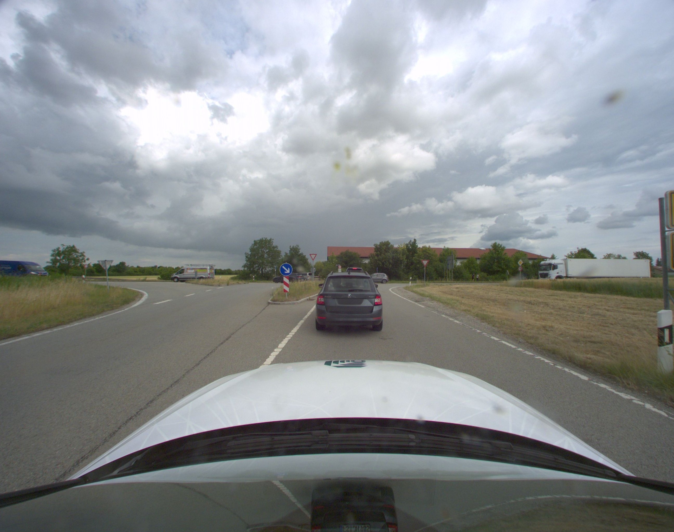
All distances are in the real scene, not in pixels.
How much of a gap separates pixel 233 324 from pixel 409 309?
253 inches

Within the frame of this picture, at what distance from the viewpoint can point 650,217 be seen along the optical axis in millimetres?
4182

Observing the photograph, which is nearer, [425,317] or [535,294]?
[425,317]

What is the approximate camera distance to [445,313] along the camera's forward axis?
9.39m

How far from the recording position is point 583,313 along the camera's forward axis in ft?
32.9

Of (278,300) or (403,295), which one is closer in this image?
(278,300)

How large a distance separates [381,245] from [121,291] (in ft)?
136

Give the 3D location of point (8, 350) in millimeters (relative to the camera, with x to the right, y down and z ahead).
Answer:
(-6605, 1674, 5004)

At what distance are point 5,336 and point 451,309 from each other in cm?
1304

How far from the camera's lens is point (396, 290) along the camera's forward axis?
20.7 m

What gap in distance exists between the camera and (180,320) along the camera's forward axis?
766 centimetres

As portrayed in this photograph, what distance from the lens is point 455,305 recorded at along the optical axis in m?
11.2

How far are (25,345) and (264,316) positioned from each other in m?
5.13

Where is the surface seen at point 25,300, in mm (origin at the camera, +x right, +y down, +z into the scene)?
(-12911, 1450, 10302)

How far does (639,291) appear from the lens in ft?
54.0

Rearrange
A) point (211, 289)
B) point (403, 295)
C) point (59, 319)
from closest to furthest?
point (59, 319), point (403, 295), point (211, 289)

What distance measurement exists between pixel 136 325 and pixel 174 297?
827 cm

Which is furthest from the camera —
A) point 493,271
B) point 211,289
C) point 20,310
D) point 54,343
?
point 493,271

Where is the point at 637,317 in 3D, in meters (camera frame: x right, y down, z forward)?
(10.45, 1.83, 8.90)

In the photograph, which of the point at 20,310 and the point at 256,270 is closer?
the point at 20,310

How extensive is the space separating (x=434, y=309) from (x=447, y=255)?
50.0 meters

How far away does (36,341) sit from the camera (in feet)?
18.6

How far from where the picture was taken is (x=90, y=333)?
631 centimetres
